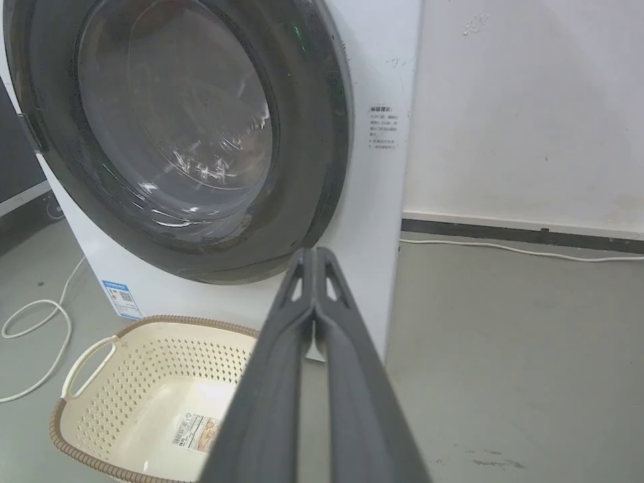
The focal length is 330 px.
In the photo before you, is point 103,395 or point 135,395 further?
point 135,395

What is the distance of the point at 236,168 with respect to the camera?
1.557 ft

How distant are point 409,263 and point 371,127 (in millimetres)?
617

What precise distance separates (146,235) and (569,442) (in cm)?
75.7

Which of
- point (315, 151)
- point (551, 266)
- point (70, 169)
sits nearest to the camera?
point (315, 151)

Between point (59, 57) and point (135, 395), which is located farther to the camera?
point (135, 395)

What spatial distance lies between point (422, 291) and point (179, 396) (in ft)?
1.94

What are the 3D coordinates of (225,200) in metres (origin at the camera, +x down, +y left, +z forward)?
(-0.064, 0.153, 0.512)

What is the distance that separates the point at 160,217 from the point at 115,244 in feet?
0.55

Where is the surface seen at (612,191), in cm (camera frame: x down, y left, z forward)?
(-12.6, -73.2, 83.8)

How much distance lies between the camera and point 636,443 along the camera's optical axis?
20.39 inches

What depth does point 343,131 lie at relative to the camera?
326 mm

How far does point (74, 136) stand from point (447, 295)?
0.81 meters

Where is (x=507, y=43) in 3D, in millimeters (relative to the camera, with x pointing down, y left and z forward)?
(-437, -408, 724)

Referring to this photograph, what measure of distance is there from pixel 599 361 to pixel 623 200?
1.493 feet

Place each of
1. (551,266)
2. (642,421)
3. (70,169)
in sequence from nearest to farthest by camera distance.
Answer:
1. (70,169)
2. (642,421)
3. (551,266)

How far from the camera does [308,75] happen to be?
31.0 cm

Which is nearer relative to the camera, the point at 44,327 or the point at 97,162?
the point at 97,162

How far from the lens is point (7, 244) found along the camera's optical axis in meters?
1.10

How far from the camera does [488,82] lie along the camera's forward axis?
77.3 cm

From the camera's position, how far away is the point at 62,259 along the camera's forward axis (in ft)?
3.29

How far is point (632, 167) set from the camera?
2.624 ft

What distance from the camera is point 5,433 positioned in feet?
1.81
